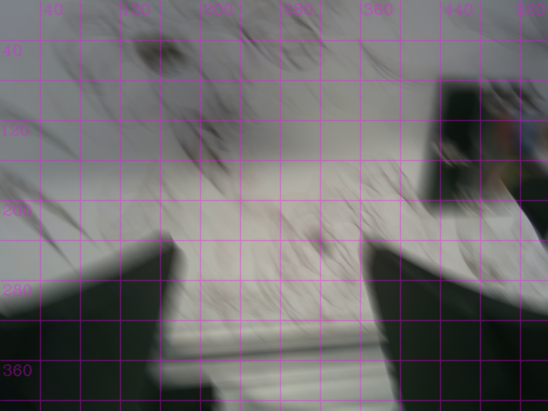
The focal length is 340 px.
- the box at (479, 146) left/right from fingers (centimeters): right: 14
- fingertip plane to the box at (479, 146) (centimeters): 9
